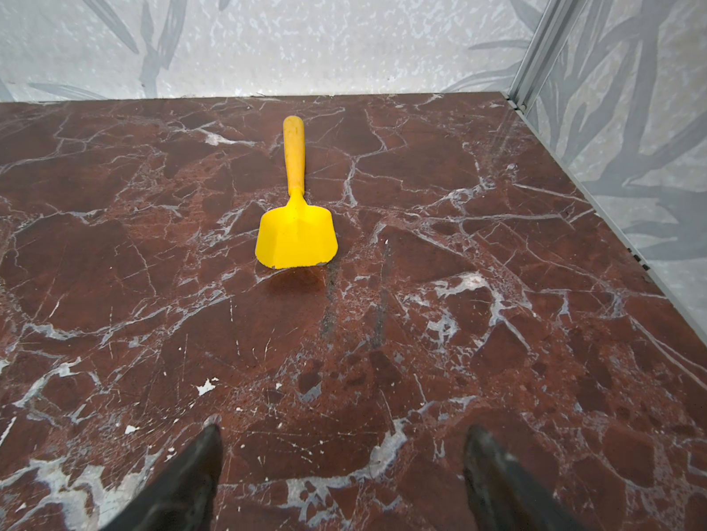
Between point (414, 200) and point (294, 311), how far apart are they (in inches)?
7.02

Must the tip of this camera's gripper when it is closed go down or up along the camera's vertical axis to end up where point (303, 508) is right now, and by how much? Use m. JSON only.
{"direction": "down", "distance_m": 0.085}

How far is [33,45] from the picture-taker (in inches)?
15.02

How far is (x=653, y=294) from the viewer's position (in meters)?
0.287

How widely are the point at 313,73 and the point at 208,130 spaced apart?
0.191m

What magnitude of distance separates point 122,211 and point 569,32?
627 millimetres

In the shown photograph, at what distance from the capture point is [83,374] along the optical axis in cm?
20.6

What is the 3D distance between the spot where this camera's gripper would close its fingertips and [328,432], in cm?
12.0

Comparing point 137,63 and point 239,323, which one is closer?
point 239,323

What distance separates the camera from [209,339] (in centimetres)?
22.9

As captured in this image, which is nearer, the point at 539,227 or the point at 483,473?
the point at 483,473

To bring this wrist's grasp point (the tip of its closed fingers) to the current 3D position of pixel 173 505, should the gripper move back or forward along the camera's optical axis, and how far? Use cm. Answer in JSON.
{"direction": "back", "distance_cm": 3.0}

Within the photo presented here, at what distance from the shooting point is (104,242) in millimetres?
272

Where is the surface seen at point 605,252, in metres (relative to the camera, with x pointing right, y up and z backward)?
(0.252, 0.012, -0.312)

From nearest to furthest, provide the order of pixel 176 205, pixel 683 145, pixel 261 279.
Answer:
pixel 261 279 → pixel 176 205 → pixel 683 145

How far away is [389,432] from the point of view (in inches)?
8.02

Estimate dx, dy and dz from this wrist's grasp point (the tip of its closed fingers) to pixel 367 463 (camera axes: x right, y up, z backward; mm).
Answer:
(14, -69, -99)

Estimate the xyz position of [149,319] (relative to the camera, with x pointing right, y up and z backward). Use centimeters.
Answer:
(-16.6, -4.1, -23.3)

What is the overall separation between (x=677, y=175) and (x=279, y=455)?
471 mm

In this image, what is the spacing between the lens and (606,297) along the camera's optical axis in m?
0.281

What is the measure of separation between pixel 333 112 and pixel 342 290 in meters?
0.277

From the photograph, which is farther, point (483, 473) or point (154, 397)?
point (154, 397)

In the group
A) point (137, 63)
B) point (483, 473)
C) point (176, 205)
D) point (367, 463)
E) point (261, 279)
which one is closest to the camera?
point (483, 473)

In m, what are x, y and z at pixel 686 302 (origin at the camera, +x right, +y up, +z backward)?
(0.353, -0.036, -0.334)

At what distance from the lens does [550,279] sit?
0.288 metres

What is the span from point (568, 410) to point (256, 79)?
533mm

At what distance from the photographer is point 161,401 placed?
0.662 ft
